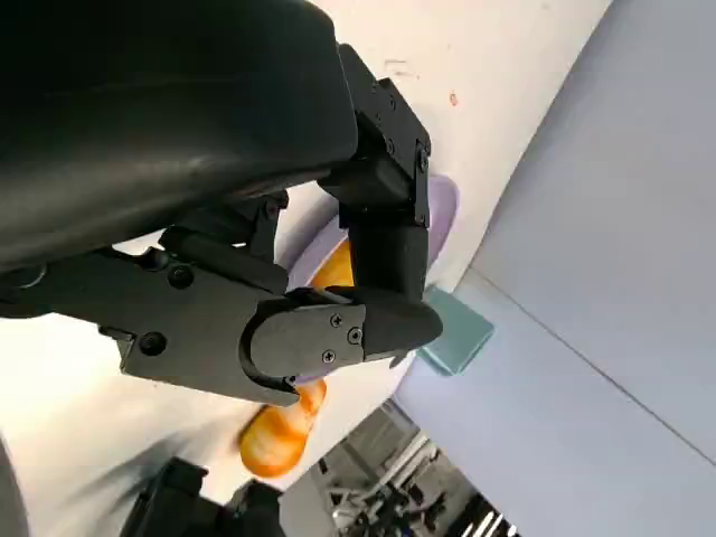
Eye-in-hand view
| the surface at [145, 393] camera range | 26 cm. |
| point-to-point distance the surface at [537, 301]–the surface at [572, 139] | 21 cm. |
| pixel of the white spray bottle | White spray bottle not visible. |
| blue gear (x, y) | Not visible. |
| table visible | 1. |
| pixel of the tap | Not found. |
